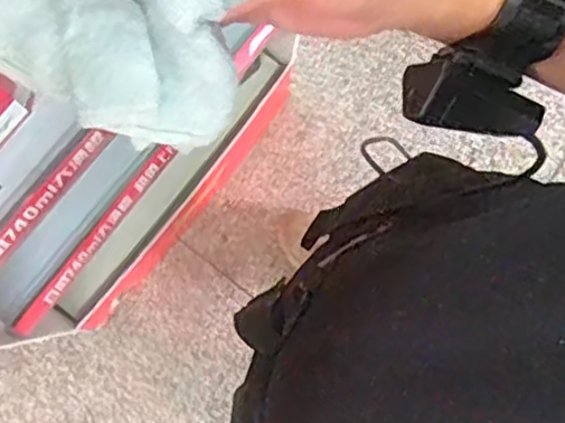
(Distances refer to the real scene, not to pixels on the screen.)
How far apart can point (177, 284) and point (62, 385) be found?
0.955 ft

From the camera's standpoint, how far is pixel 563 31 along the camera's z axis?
0.343 m

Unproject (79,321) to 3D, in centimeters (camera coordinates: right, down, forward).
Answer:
(-36.4, 19.7, 129.4)

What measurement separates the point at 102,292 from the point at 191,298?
18.2cm

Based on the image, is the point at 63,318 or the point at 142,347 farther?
the point at 142,347

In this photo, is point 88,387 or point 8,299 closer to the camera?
point 8,299

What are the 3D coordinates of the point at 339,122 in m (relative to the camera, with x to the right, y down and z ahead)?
(0.115, -0.181, 1.466)

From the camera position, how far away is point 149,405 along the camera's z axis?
140.1cm

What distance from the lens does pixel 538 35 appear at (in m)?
0.346

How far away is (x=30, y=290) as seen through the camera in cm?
90.8

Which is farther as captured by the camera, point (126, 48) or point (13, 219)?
point (13, 219)

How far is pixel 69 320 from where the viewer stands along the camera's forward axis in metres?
1.261

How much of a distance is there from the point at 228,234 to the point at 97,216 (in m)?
0.522

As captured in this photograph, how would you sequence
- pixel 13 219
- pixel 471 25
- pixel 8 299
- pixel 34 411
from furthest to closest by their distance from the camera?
1. pixel 34 411
2. pixel 8 299
3. pixel 13 219
4. pixel 471 25

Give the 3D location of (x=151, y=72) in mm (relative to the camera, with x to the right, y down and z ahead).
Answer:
(-59, -63, 320)

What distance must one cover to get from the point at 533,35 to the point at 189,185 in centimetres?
112.5

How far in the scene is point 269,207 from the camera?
1461 mm

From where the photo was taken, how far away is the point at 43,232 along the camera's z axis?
0.906 metres

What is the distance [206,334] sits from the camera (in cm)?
141.7

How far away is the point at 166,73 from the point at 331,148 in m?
1.156

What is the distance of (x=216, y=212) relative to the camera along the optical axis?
4.748ft

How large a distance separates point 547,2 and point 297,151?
3.744 feet

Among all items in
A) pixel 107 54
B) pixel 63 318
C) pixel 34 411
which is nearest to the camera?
pixel 107 54
